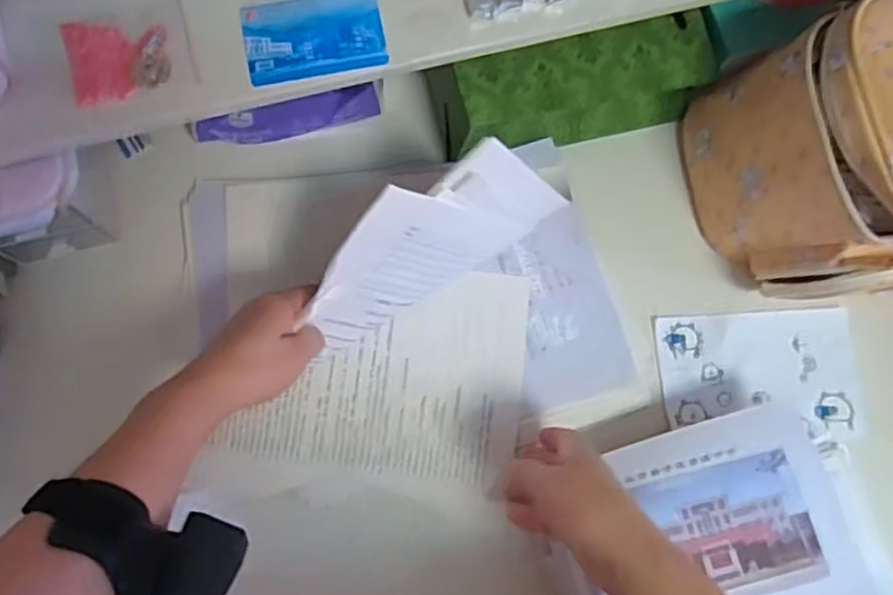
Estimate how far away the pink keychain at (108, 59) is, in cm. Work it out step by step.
Endpoints: (68, 64), (171, 64)
True span ≈ 6.3 cm
Apparent span = 171 - 68 = 103 px
Focal length ≈ 710 px
Distance from the camera = focal length × true span / apparent span = 710 × 6.3 / 103 = 43.4 cm
